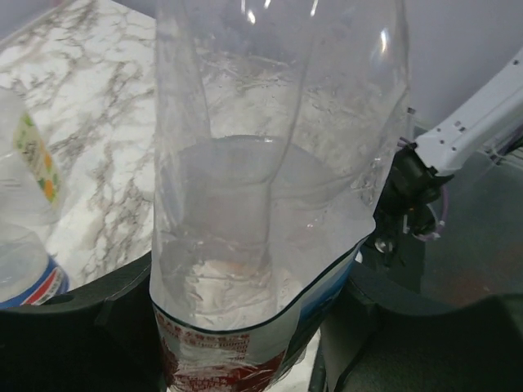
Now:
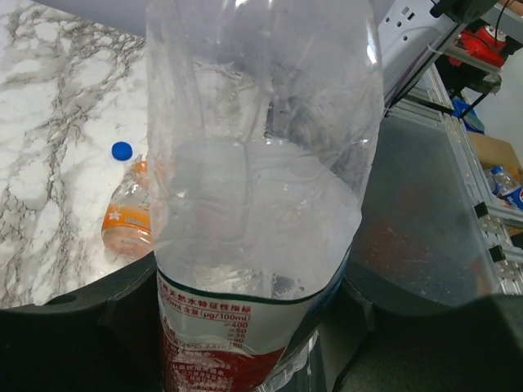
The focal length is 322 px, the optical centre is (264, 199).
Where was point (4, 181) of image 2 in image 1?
[130, 173]
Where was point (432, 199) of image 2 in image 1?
out of view
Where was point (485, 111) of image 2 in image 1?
out of view
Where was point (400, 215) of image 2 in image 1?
[502, 274]
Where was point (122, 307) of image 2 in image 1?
on the gripper
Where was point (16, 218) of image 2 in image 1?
[134, 205]
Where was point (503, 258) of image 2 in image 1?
out of view
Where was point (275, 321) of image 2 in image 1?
moved
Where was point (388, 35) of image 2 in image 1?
[520, 78]
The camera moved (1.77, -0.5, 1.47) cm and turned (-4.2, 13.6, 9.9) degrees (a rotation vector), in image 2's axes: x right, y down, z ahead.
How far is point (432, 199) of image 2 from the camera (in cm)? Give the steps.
Same point in image 1: out of view, so can't triangulate
Estimated depth ~ 71.7 cm
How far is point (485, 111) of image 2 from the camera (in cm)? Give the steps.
Same point in image 1: out of view, so can't triangulate
Estimated depth ~ 217.5 cm
